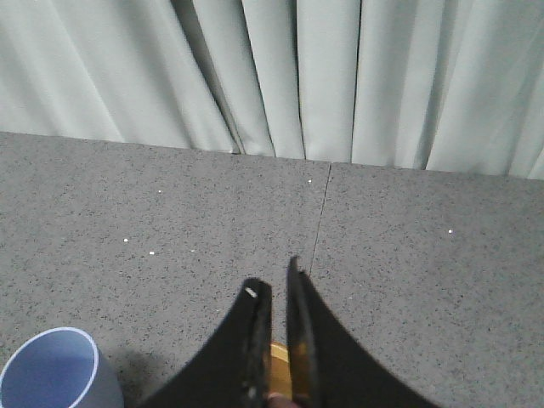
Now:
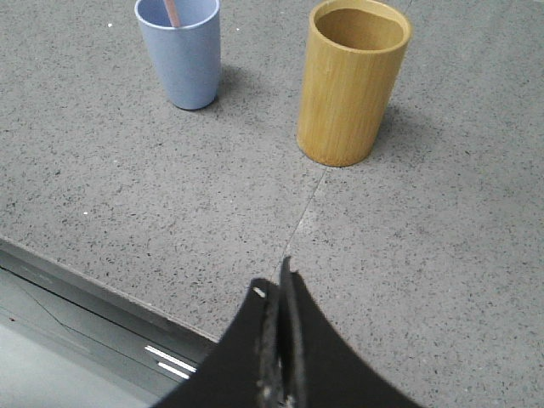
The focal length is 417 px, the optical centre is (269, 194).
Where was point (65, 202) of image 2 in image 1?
out of view
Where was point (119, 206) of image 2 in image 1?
out of view
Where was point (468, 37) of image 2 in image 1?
[388, 243]
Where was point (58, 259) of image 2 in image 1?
out of view
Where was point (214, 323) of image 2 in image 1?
out of view
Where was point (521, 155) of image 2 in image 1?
out of view
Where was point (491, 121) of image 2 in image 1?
[436, 373]
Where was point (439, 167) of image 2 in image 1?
out of view
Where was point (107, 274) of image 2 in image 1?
out of view
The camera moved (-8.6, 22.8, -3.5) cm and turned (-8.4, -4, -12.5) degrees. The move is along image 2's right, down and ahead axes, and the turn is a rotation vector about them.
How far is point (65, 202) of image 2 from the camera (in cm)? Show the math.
In image 1: out of view, so can't triangulate
Depth ≈ 38.5 cm
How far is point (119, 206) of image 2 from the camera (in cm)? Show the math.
In image 1: out of view, so can't triangulate
Depth ≈ 38.3 cm
